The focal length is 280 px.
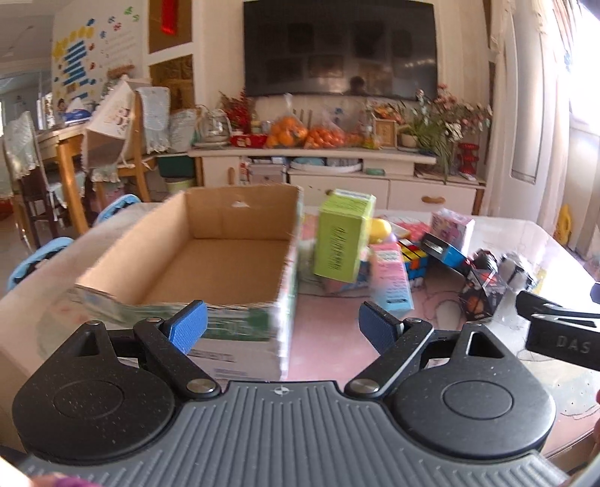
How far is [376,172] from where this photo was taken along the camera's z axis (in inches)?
53.59

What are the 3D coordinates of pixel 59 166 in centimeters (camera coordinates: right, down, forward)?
(-141.5, -45.7, 129.5)

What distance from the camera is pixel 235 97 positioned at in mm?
1604

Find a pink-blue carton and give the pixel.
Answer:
(392, 281)

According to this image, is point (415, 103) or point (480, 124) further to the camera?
point (415, 103)

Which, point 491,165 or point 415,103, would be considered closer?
point 491,165

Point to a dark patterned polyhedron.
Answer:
(482, 296)

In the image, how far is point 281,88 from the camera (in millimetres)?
1484

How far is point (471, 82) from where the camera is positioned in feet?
3.98

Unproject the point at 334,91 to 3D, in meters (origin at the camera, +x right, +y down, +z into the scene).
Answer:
(0.284, -0.845, 1.430)

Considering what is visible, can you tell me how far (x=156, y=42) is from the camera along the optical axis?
58.57 inches

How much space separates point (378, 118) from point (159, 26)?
1.66m

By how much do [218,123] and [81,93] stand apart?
1593mm

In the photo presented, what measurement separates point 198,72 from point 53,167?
46.47 inches

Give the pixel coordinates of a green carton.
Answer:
[343, 236]

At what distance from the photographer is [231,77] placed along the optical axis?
154.7cm

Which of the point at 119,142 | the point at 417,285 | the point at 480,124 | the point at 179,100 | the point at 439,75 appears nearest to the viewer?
the point at 417,285

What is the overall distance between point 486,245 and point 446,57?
1.49 meters

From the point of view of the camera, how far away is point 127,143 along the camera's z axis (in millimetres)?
1490

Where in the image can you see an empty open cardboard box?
(210, 262)

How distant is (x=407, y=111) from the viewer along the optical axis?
4.496 feet
